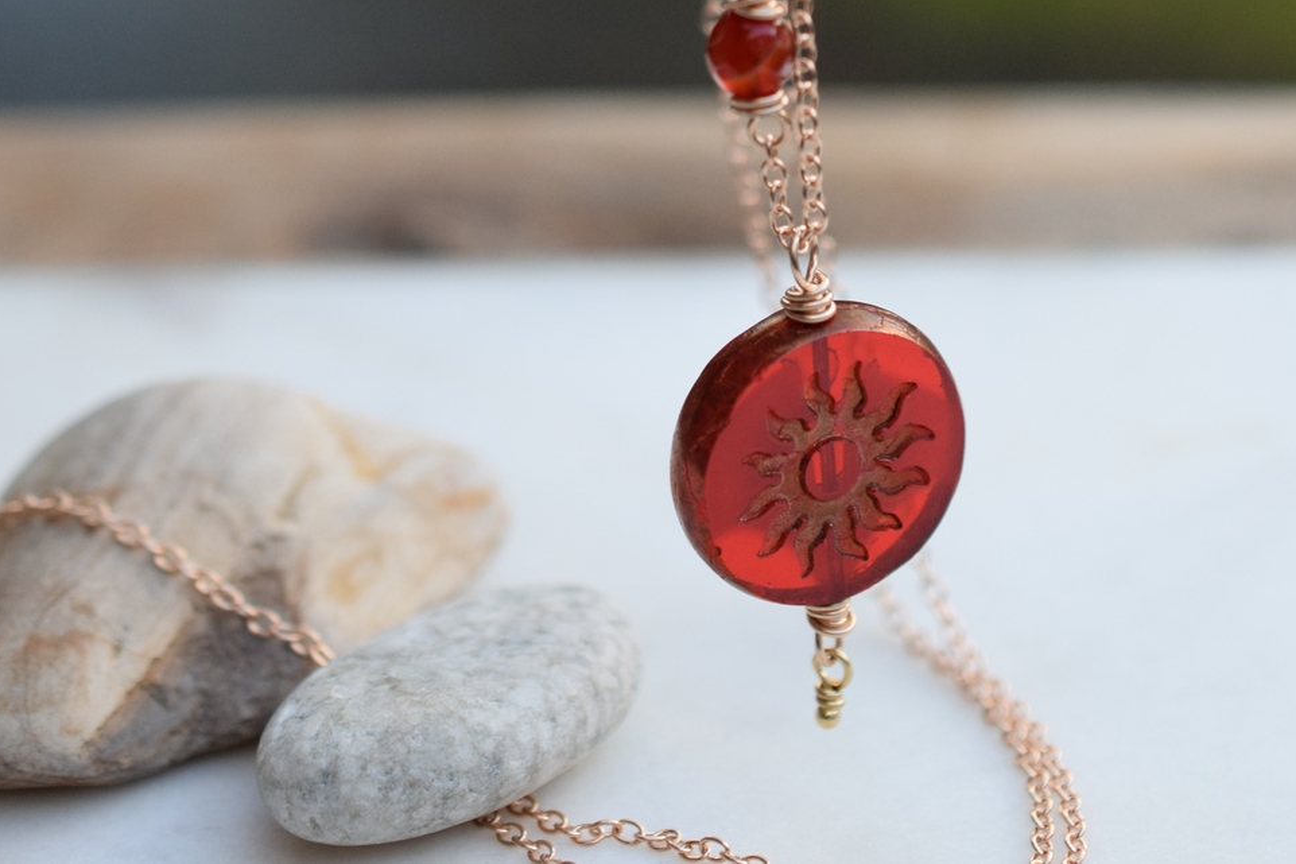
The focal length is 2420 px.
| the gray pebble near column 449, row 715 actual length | 1 inch. |
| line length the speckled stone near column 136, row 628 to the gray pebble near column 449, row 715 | 1 inch. |
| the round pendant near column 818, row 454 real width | 1 inch. |
